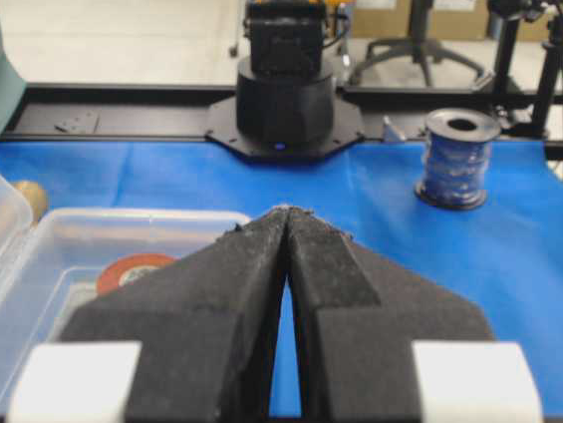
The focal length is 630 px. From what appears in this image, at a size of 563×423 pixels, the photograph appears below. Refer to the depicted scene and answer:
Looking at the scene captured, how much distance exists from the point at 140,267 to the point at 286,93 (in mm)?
288

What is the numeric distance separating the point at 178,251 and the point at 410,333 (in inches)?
18.66

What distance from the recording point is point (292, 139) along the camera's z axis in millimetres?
743

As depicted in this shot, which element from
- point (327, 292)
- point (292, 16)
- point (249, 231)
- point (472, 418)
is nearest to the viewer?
point (472, 418)

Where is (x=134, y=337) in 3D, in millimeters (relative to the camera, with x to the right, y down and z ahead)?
(-21, 18, 89)

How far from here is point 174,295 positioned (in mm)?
99

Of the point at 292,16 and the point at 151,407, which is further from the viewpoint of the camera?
the point at 292,16

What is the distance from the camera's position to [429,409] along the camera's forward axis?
0.07 m

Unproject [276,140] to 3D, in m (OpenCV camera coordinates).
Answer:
(-0.006, -0.084, 0.745)

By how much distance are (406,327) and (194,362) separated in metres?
0.03

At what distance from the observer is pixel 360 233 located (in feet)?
2.04

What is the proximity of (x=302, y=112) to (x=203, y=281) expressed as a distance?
63.5 cm

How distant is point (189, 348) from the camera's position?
0.09 metres

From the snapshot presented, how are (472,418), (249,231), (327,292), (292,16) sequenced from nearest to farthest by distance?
(472,418), (327,292), (249,231), (292,16)

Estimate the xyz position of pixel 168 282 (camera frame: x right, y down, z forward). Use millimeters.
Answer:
(-19, 12, 105)

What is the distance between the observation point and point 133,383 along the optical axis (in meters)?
0.08

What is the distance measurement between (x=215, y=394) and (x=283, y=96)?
0.65 metres

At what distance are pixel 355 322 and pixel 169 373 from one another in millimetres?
27

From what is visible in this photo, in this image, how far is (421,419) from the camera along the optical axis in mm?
74

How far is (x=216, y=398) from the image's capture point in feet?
0.25

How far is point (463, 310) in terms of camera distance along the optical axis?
92mm

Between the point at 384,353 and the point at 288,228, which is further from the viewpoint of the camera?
the point at 288,228
